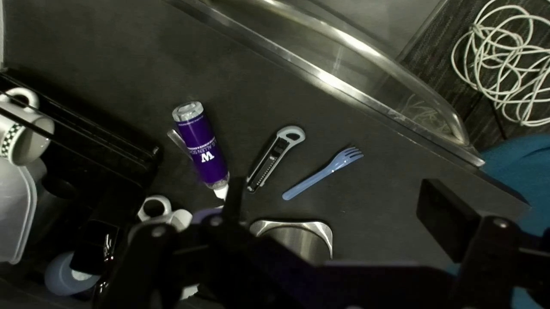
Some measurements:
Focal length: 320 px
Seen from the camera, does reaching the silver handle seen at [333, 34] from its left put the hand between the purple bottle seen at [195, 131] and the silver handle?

yes

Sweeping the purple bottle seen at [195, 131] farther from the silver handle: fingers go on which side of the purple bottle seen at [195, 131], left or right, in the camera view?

right

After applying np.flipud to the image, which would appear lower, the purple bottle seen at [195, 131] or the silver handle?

the silver handle

